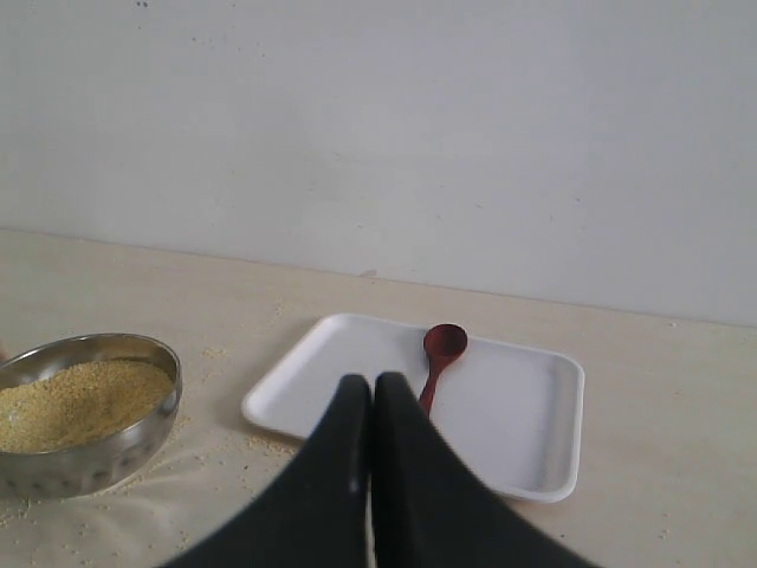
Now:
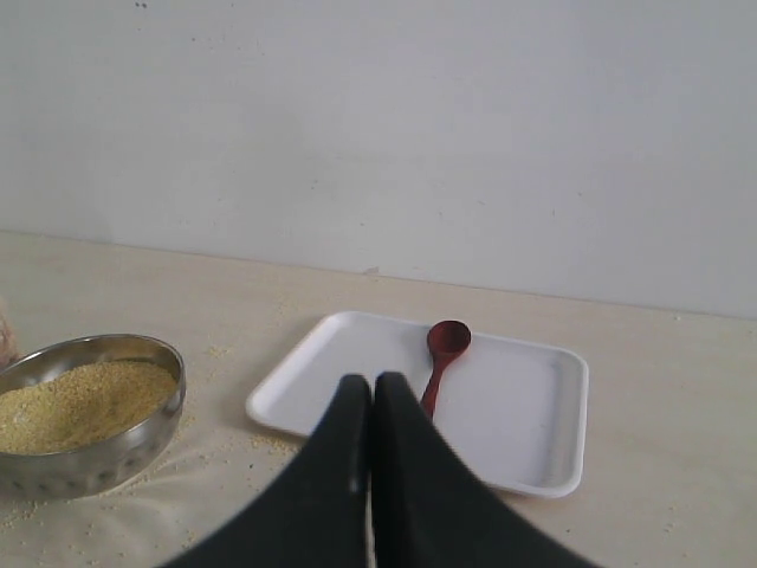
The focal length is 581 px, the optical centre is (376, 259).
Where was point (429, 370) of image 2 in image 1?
[426, 373]
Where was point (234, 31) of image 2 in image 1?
[235, 32]
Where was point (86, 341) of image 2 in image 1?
[83, 340]
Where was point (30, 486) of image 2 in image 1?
[24, 485]
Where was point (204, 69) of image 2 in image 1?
[204, 69]
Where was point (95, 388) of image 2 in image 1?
[90, 387]
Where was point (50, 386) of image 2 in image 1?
[45, 384]
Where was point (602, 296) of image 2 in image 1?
[599, 301]
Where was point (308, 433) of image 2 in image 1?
[305, 434]
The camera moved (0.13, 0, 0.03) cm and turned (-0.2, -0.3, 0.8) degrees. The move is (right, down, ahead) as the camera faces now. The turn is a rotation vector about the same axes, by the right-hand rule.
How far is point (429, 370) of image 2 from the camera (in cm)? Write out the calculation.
Same point in image 1: (426, 373)
Lens distortion: small
Without the rotation = (426, 373) rotated by (0.2, 0.3, -0.8) degrees = (431, 370)
Parallax in x = 431 - 429 = 2 px, too small to triangulate
Depth by eye ≈ 54.3 cm
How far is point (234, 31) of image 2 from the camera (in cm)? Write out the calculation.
Same point in image 1: (235, 32)
Lens distortion: small
Without the rotation = (235, 32) rotated by (0.2, 0.3, -0.8) degrees = (235, 32)
Parallax in x = 235 - 234 = 1 px, too small to triangulate
Depth by eye ≈ 66.8 cm
